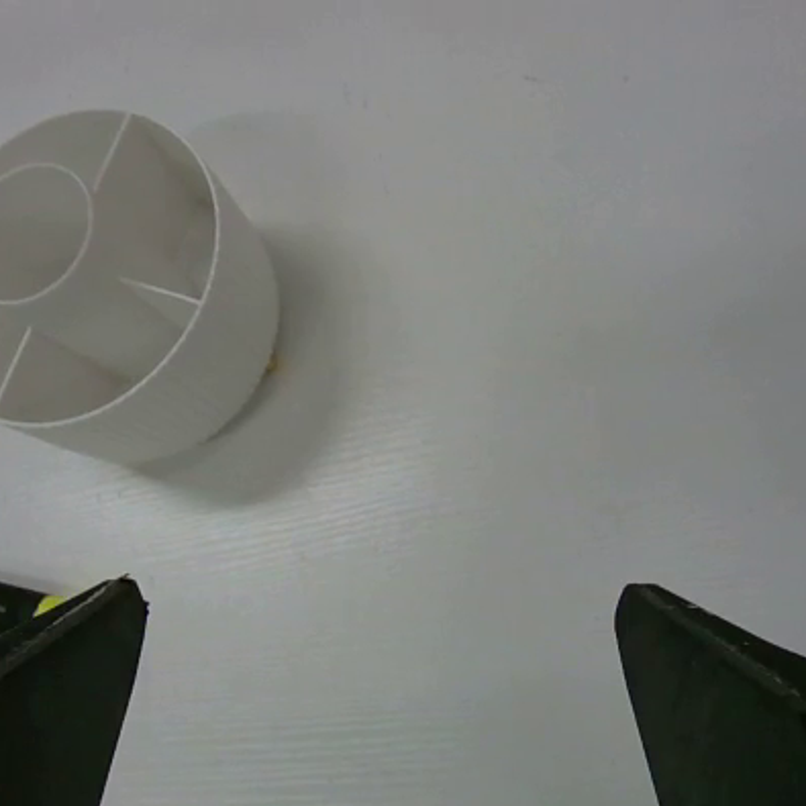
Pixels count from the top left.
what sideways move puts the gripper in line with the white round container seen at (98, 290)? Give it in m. 0.114 metres to the left
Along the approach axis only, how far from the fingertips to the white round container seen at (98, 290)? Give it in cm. ~19.2 centimetres
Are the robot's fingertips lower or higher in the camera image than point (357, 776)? higher
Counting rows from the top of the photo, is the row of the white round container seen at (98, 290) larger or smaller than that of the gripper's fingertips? smaller
